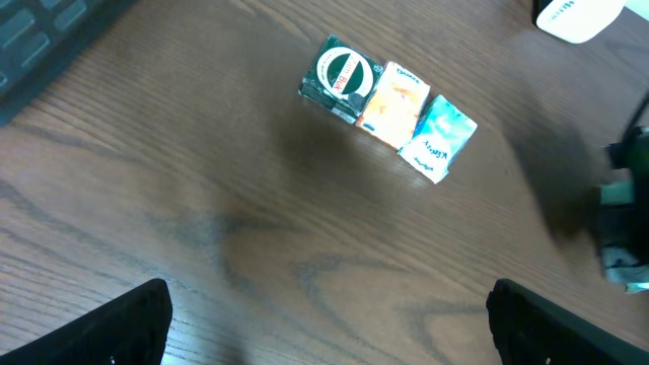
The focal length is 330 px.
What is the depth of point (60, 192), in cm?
24.0
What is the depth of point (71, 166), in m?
0.246
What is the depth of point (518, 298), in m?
0.081
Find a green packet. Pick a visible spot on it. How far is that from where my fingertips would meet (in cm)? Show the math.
Where the fingertips would meet: pixel (323, 299), depth: about 9.5 cm
Green packet: pixel (341, 77), depth: about 30.6 cm
Forward = object depth - fingertip depth = 30.6 - 9.5 = 21.1 cm
Right of the fingertips: about 1.4 cm
Down from the fingertips: about -13.2 cm
Total distance = sqrt(forward^2 + right^2 + down^2) = sqrt(21.1^2 + 1.4^2 + (-13.2)^2) = 24.9 cm
